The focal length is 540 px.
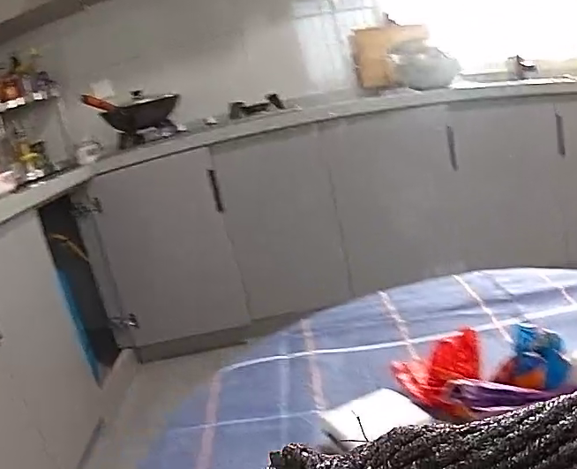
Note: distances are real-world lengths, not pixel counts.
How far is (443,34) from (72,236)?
1.758 meters

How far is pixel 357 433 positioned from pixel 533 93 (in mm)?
1786

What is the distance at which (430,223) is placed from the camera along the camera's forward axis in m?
1.902

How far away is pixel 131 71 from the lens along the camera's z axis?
7.509ft

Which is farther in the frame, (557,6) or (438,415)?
(557,6)

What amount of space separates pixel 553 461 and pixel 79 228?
1937mm

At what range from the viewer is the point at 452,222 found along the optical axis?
6.236 ft

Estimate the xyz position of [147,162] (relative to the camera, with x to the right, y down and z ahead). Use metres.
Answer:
(-0.478, -0.261, 1.830)

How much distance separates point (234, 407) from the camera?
43.4 cm

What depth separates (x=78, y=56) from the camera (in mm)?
2265

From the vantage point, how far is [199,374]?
1836 millimetres

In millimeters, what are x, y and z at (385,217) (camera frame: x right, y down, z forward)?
(340, -64, 1900)

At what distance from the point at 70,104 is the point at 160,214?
0.877 metres

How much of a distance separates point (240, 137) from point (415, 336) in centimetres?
142.1

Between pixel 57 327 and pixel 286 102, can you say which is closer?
pixel 57 327

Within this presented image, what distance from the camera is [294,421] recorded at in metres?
0.401

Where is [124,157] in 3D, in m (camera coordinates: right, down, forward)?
(-0.559, -0.282, 1.826)

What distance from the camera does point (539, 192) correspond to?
187.5 centimetres

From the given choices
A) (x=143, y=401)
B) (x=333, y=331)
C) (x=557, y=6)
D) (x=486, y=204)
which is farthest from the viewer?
(x=557, y=6)

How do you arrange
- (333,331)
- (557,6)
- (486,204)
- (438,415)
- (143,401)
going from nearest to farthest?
(438,415) → (333,331) → (143,401) → (486,204) → (557,6)

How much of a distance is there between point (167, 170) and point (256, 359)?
1.427 m

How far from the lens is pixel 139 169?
6.026 feet

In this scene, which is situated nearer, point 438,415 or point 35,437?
point 438,415
